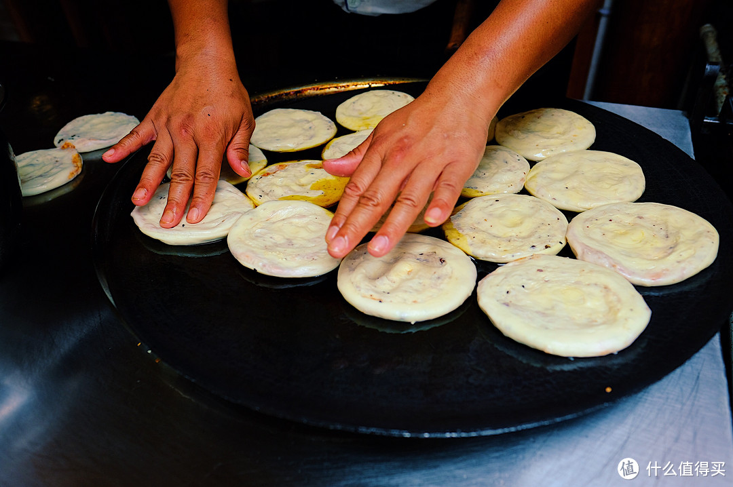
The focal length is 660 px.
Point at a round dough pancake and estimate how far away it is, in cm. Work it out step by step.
Location: (564, 306)
Opposite edges: (477, 290), (647, 321)
Span in the image = √((647 − 477)² + (321 − 290)²) = 173 px
True span ≈ 12.5 cm
Distance from the camera = focal length × true span / span in the image = 660 × 12.5 / 173 = 47.7 cm
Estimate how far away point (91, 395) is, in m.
0.47
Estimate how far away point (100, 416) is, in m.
0.46
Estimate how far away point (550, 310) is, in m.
0.47
